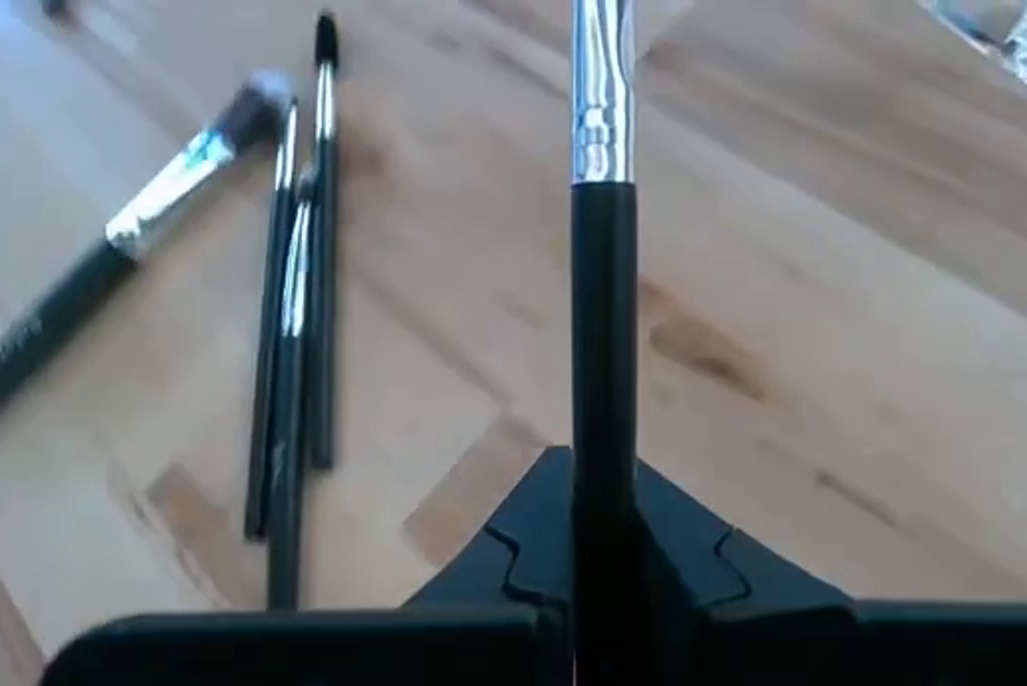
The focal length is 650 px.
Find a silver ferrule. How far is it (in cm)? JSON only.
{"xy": [132, 231], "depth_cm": 20.2}
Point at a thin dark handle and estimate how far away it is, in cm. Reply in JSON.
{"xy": [56, 317], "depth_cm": 19.7}
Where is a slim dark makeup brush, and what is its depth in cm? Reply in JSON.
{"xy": [284, 177], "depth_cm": 20.3}
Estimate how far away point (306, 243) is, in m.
0.19
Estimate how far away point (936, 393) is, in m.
0.15
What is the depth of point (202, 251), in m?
0.20
